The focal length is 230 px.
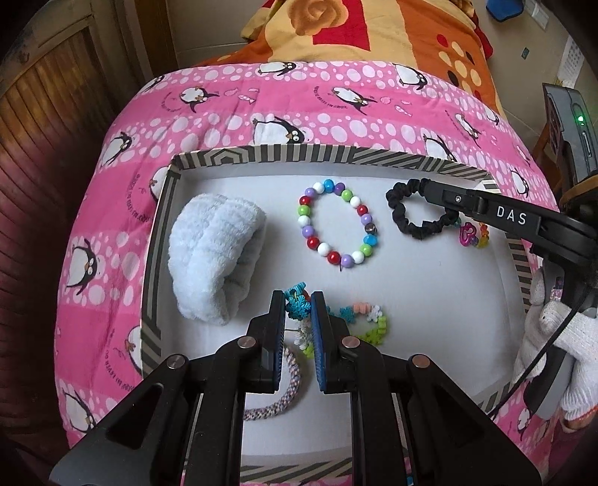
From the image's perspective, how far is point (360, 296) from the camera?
15.8 centimetres

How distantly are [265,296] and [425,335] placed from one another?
4.98 inches

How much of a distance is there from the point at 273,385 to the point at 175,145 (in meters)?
0.216

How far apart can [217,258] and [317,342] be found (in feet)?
0.212

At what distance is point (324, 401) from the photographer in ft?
0.417

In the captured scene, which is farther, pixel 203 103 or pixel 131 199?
pixel 203 103

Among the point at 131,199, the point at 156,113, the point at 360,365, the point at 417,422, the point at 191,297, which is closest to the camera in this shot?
the point at 417,422

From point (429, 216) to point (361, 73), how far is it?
21.1 centimetres

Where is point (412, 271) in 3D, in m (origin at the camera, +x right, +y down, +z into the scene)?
(0.094, 0.021, 0.169)

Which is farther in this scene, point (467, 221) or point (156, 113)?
point (156, 113)

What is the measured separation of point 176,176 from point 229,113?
4.06 inches

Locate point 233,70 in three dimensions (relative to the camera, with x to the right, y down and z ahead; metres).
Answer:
(-0.086, -0.239, 0.240)

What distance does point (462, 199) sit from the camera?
0.420 feet

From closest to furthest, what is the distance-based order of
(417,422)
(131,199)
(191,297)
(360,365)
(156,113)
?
1. (417,422)
2. (360,365)
3. (191,297)
4. (131,199)
5. (156,113)

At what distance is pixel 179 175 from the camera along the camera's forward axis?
16.5cm

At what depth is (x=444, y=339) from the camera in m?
0.148

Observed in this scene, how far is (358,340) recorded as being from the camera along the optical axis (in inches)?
3.02

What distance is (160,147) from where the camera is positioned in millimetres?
184

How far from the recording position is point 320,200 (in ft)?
0.607

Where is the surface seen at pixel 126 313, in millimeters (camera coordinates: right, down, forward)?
(-127, 52, 133)

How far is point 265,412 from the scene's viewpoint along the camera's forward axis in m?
0.118

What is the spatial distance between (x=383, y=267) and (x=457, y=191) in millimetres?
83

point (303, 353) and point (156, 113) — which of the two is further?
point (156, 113)
